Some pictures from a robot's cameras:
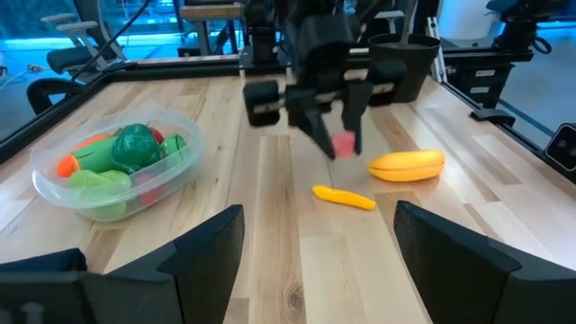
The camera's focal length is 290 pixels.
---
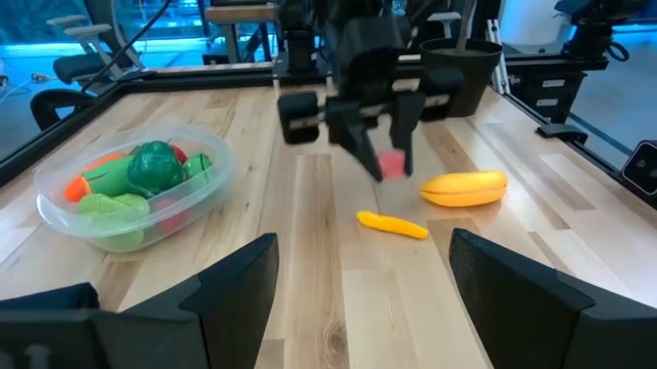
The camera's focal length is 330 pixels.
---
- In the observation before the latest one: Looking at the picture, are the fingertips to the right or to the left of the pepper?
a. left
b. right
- b
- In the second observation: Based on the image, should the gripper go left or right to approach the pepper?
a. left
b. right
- a
